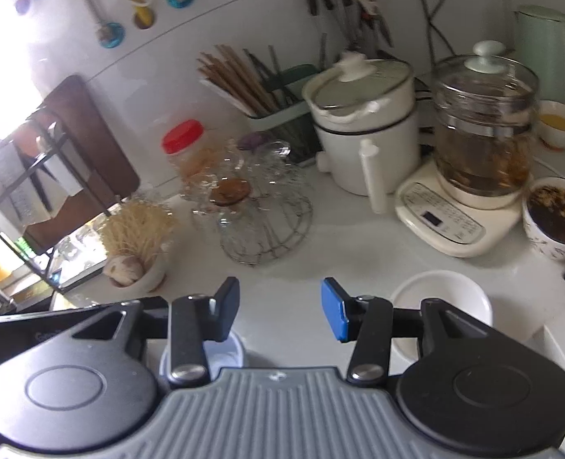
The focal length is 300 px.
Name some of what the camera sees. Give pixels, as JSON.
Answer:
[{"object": "white bowl", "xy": [439, 294]}]

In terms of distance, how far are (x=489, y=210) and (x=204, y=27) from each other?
577 millimetres

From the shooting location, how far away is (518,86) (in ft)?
0.769

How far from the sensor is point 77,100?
46.8cm

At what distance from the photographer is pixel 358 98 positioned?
36.4cm

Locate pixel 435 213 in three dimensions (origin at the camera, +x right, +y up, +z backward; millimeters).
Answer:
(209, 20, -378)

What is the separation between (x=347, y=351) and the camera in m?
0.336

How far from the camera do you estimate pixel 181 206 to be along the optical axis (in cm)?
67.1

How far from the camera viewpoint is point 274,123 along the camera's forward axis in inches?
20.48

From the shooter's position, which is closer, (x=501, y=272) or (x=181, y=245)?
(x=501, y=272)

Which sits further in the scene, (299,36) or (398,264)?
(299,36)

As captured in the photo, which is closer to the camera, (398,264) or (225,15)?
(398,264)

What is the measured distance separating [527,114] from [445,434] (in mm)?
361

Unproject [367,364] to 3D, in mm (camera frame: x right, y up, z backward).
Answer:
(18, -30, -60)

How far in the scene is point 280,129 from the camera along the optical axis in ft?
1.777

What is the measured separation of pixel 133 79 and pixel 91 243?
38.8 centimetres

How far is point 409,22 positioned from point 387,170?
418mm

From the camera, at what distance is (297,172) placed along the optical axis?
0.463 m
